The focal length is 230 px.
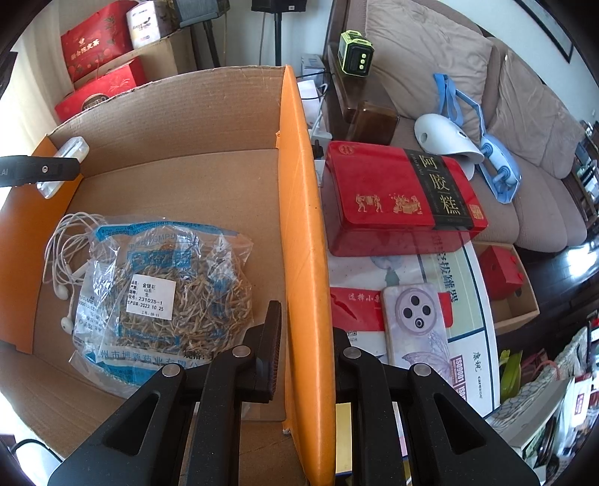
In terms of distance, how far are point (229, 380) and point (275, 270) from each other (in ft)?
0.332

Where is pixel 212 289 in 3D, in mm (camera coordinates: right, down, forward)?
(-49, 24, 130)

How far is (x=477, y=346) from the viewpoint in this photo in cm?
20.9

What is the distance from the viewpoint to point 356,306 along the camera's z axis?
23.5 cm

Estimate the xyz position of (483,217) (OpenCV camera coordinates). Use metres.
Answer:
(0.237, -0.039, 0.215)

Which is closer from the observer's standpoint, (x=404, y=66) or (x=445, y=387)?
(x=445, y=387)

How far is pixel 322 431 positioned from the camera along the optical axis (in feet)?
0.151

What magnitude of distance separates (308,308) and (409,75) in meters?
0.783

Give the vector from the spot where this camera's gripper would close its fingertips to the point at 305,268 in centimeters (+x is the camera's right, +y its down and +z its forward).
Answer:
(0.3, -3.0, -5.8)

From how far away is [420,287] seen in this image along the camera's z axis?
239 mm

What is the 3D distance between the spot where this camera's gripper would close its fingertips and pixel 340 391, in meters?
0.070

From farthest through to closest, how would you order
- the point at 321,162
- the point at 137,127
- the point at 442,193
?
the point at 321,162 → the point at 442,193 → the point at 137,127

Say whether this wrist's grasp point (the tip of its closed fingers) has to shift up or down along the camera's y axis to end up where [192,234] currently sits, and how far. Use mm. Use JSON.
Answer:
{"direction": "up", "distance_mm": 45}

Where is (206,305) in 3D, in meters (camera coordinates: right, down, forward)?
(-0.052, 0.034, 0.127)

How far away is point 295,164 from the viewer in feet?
0.308

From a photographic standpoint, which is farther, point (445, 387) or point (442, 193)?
point (442, 193)

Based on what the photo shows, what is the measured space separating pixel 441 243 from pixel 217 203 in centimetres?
25.6

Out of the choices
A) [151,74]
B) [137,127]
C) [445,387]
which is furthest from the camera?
[151,74]

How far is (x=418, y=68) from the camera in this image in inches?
18.80

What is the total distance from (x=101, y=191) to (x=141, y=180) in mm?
64

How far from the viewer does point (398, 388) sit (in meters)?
0.061

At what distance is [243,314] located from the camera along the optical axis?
0.134m

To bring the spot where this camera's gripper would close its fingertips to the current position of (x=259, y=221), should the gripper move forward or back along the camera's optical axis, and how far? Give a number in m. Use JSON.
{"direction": "forward", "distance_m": 0.048}

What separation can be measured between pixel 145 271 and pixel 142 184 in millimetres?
126

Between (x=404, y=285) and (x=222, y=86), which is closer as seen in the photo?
(x=222, y=86)

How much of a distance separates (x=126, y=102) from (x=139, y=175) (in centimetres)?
8.4

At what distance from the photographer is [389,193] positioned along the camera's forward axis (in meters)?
0.215
